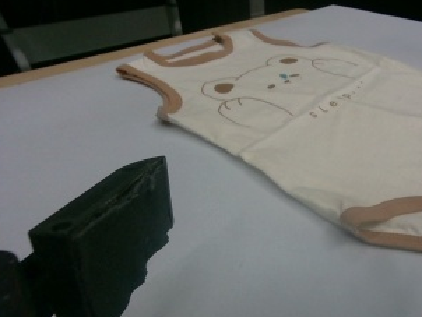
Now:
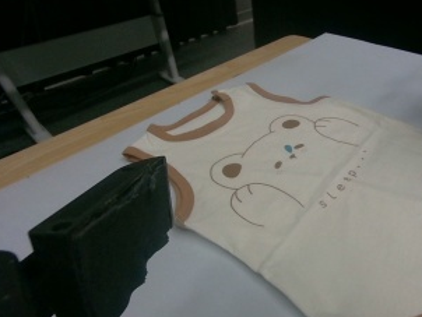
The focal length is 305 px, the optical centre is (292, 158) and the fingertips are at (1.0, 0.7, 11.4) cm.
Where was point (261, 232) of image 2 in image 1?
[246, 130]
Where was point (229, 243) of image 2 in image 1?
[212, 133]
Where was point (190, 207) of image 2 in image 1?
[177, 108]
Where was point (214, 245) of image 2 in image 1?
[196, 136]
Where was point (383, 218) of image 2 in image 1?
[375, 127]
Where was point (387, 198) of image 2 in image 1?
[381, 114]
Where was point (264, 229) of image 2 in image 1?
[250, 128]
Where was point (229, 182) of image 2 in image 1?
[220, 95]
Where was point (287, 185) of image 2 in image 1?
[278, 100]
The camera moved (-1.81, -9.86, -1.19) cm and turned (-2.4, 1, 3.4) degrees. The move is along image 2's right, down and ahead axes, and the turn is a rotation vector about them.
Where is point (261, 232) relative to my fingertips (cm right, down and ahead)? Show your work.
In image 1: (246, 130)
Lens distortion: small
Without the rotation = (246, 130) rotated by (2.4, -1, -3.4) degrees = (238, 120)
Parallax in y = 120 - 232 = -112 px
Pixels from centre = 120 - 158 = -38 px
Depth = (focal length × move down - pixels from centre × move ahead) / parallax = (305 × (-9.86) - (-38) × (-1.19)) / (-112) = (-3007.3 - 45.22) / (-112) = -3052.52 / (-112) = 27.3 cm
Right of the camera = (x - centre x) × depth / focal length = (261 - 292) × 27.3 / 305 = -2.8 cm
Down from the camera = (y - centre y) × depth / focal length = (232 - 158) × 27.3 / 305 = 6.6 cm
Offset = (right, down, depth) - fingertips = (-2.8, 6.6, 27.3) - (1.0, 0.7, 11.4) = (-3.8, 5.9, 15.9) cm
Between the fingers? no
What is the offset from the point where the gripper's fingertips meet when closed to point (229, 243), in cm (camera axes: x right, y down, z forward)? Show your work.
In image 1: (212, 133)
Lens distortion: small
Without the rotation = (212, 133) rotated by (2.4, -1, -3.4) degrees = (204, 125)
Parallax in y = 125 - 243 = -118 px
Pixels from centre = 125 - 158 = -33 px
Depth = (focal length × move down - pixels from centre × move ahead) / parallax = (305 × (-9.86) - (-33) × (-1.19)) / (-118) = (-3007.3 - 39.27) / (-118) = -3046.57 / (-118) = 25.8 cm
Right of the camera = (x - centre x) × depth / focal length = (229 - 292) × 25.8 / 305 = -5.3 cm
Down from the camera = (y - centre y) × depth / focal length = (243 - 158) × 25.8 / 305 = 7.2 cm
Offset = (right, down, depth) - fingertips = (-5.3, 7.2, 25.8) - (1.0, 0.7, 11.4) = (-6.3, 6.5, 14.4) cm
Between the fingers? no
